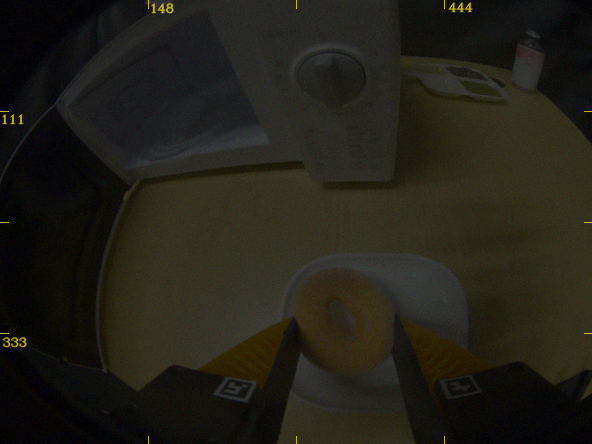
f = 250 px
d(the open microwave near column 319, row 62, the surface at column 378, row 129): 2.9 in
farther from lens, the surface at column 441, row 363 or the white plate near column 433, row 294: the white plate near column 433, row 294
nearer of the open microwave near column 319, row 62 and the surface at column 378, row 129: the open microwave near column 319, row 62
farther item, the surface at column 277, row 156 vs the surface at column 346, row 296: the surface at column 277, row 156
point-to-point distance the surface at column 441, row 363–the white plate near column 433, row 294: 3.5 in
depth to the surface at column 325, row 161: 8.0 in
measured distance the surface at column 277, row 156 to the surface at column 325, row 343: 8.5 in
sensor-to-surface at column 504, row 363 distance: 3.9 in
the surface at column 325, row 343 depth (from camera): 4.7 in
